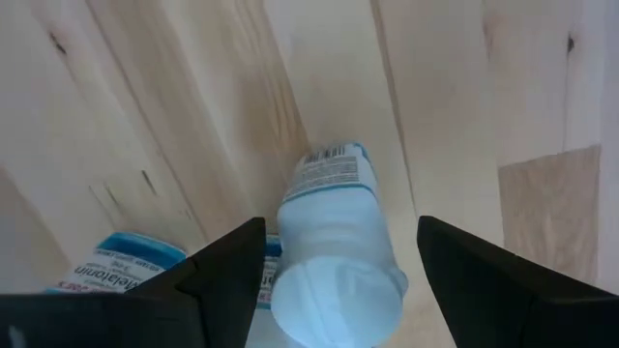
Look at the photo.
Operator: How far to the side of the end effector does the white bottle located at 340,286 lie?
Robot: Left by 0.2 centimetres.
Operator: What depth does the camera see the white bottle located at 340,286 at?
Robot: ~8.6 centimetres.
